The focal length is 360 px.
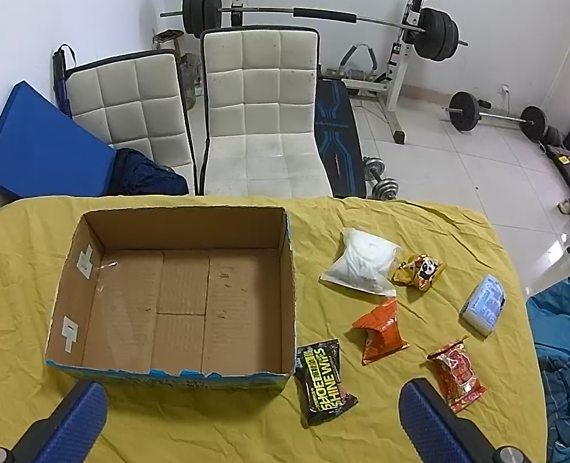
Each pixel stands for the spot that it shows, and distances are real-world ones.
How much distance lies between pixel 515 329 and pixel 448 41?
154.9 cm

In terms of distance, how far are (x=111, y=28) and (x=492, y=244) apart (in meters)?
1.512

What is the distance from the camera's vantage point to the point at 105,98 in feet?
2.996

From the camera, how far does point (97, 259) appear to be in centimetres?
52.8

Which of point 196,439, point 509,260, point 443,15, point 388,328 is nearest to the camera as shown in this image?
point 196,439

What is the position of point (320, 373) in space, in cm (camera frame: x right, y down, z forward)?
(5.3, 19.7, 46.7)

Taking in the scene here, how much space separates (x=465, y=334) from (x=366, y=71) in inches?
78.60

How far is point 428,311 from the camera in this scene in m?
0.553

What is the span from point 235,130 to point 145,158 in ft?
1.102

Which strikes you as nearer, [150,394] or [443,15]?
[150,394]

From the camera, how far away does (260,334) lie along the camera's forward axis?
1.651ft

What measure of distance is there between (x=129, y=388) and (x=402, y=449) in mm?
406

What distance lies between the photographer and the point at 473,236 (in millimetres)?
666

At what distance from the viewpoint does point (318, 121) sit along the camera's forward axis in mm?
1753

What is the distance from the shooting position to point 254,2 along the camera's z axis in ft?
5.594

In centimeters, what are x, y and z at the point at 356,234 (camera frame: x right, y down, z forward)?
(12.3, 0.4, 60.0)

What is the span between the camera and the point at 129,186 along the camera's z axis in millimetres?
954

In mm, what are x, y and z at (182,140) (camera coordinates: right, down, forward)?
(-315, -294, 1061)

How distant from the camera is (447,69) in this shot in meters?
2.088

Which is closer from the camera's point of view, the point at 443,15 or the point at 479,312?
the point at 479,312

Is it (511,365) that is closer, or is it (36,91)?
(511,365)

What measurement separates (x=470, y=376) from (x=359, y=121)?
1.832 m

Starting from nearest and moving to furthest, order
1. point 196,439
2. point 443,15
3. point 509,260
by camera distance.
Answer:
point 196,439, point 509,260, point 443,15
